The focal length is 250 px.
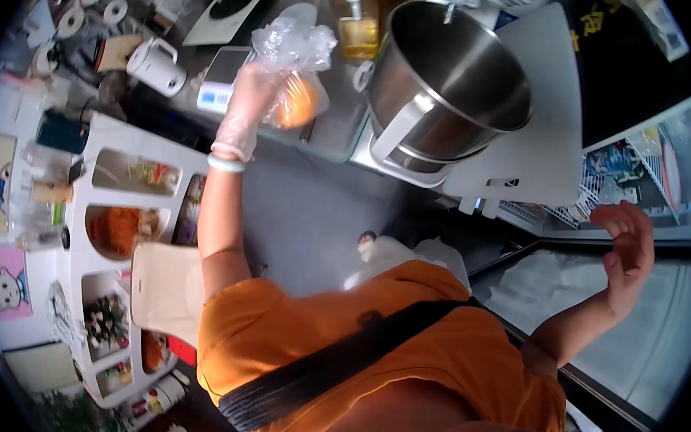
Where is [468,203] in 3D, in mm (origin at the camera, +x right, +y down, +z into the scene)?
(307, -29, 568)

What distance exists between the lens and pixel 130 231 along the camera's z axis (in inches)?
36.58

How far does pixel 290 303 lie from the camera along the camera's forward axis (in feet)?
0.762

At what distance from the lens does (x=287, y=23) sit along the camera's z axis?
219 mm

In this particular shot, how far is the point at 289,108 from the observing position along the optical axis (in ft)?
1.094

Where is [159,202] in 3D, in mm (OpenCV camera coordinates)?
(-1071, -69, 1147)

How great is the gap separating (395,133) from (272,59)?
16.7 cm

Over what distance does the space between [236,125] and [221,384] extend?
0.285 meters

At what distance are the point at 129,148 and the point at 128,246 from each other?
1.864 feet

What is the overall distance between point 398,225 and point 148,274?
144.5 cm

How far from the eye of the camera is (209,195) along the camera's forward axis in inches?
12.43

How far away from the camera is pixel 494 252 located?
1341mm

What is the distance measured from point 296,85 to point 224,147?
0.136 metres

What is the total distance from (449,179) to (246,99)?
48.5 centimetres

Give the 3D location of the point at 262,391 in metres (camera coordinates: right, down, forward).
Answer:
(-0.061, 0.130, 0.143)

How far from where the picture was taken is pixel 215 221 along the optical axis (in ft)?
1.060

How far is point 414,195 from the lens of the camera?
4.532 ft

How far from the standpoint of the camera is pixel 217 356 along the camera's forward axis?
0.505ft
